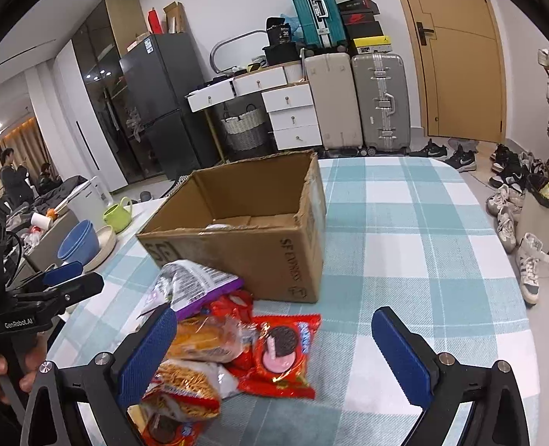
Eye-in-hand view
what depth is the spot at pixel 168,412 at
The spot at pixel 168,412 has a depth from the camera of 4.1 inches.
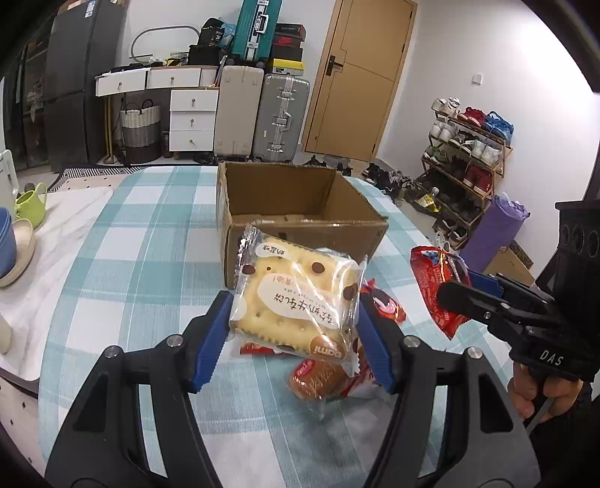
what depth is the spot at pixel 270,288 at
The spot at pixel 270,288 has a depth from the camera of 4.5 inches.
